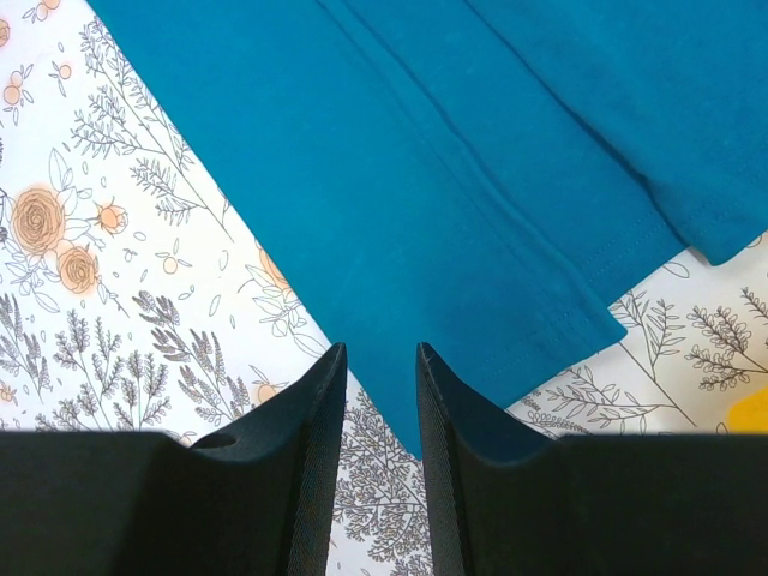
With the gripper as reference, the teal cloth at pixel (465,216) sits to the right.
